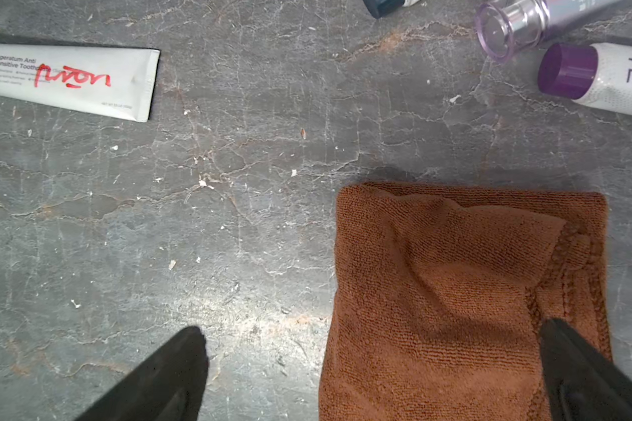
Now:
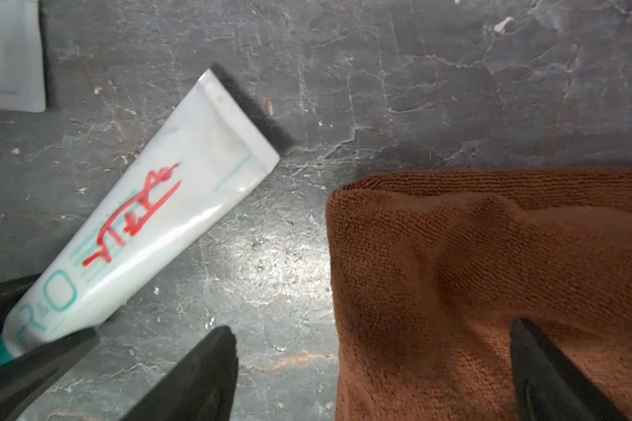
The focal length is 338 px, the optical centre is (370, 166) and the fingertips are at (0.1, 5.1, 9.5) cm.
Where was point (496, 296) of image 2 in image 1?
[438, 252]
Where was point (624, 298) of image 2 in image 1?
[508, 248]
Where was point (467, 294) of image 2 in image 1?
[422, 253]
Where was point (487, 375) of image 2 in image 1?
[432, 309]
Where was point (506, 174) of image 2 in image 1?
[452, 187]
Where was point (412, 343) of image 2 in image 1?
[385, 277]
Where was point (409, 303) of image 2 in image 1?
[385, 252]
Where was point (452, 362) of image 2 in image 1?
[410, 297]
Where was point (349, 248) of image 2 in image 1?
[350, 217]
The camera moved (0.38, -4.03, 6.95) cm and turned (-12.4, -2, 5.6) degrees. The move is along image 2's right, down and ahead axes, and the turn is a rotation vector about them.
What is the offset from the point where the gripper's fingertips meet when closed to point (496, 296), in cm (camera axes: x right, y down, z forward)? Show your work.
Match in image 1: (438, 252)
Lens distortion: small
Corrected for the turn = (438, 252) rotated by (12.4, 2, -5.6) degrees = (453, 170)
Parallax in y = 170 − 296 = -126 px
Pixels from centre = 170 − 166 = 4 px
Depth = (focal length × move down − pixels from centre × move ahead) / parallax = (338 × (-4.03) − 4 × 6.95) / (-126) = (-1362.14 − 27.8) / (-126) = -1389.94 / (-126) = 11.0 cm
Right of the camera ≈ 4.1 cm
Down from the camera ≈ 4.0 cm
Offset = (right, down, depth) − fingertips = (4.1, 4.0, 11.0) − (0.1, 5.1, 9.5) = (4.0, -1.1, 1.5) cm
Would the fingertips close on that exact spot? no
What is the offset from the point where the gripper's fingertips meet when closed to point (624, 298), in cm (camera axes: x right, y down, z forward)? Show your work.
Match in image 1: (508, 248)
Lens distortion: small
Corrected for the turn = (508, 248) rotated by (12.4, 2, -5.6) degrees = (522, 160)
Parallax in y = 160 − 298 = -138 px
Pixels from centre = 160 − 166 = -6 px
Depth = (focal length × move down − pixels from centre × move ahead) / parallax = (338 × (-4.03) − (-6) × 6.95) / (-138) = (-1362.14 − (-41.7)) / (-138) = -1320.44 / (-138) = 9.6 cm
Right of the camera ≈ 7.2 cm
Down from the camera ≈ 3.5 cm
Offset = (right, down, depth) − fingertips = (7.2, 3.5, 9.6) − (0.1, 5.1, 9.5) = (7.1, -1.6, 0.1) cm
Would the fingertips close on that exact spot? no
